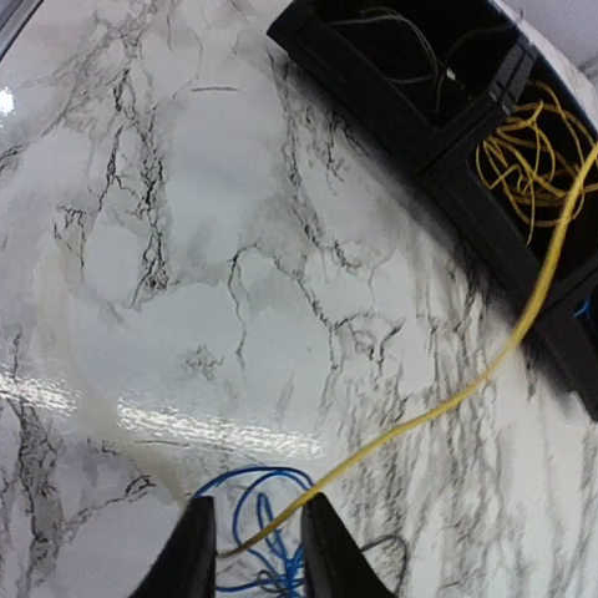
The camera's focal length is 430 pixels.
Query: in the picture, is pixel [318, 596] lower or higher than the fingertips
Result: Pixel [318, 596] is lower in the picture.
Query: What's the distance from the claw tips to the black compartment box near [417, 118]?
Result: The Euclidean distance from the gripper fingertips to the black compartment box near [417, 118] is 21.1 centimetres.
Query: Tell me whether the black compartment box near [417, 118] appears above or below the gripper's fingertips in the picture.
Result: The black compartment box near [417, 118] appears above the gripper's fingertips in the picture.
